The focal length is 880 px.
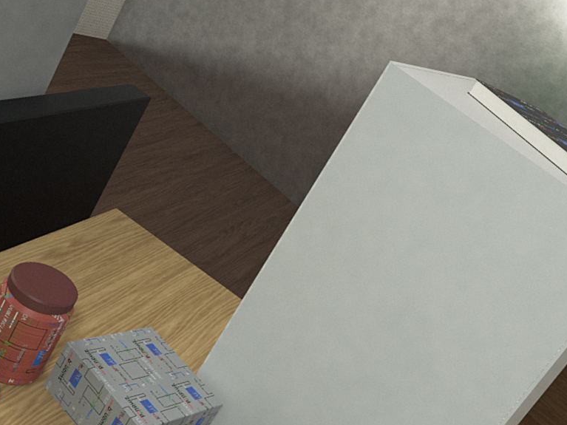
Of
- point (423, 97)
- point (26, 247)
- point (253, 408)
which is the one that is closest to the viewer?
point (423, 97)

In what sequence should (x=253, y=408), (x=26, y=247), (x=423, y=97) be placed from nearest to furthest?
(x=423, y=97), (x=253, y=408), (x=26, y=247)

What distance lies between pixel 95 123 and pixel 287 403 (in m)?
1.306

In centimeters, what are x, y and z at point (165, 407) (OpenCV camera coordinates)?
(-12.6, 20.8, 93.3)

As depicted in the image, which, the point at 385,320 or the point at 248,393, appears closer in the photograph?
the point at 385,320

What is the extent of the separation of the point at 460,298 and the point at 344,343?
5.42 inches

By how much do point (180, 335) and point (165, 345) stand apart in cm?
16.2

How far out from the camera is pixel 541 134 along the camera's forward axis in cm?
88.2

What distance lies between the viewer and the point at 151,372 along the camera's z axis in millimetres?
973

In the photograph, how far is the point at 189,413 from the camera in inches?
37.27

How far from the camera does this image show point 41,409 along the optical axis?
931mm

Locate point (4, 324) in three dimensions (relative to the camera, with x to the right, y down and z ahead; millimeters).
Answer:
(-288, 116, 903)

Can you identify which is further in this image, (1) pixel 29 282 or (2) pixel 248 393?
(2) pixel 248 393

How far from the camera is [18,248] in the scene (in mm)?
1169

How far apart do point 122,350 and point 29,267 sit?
14.0 cm

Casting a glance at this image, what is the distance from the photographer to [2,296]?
903mm

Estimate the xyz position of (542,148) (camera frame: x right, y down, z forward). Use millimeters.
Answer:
(259, -64, 877)

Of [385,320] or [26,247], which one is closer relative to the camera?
[385,320]

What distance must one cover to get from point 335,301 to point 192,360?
0.311m

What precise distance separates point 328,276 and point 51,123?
3.811ft

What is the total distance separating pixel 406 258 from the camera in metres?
0.880

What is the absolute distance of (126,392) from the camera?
36.25 inches

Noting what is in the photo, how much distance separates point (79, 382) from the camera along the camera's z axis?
0.932 m
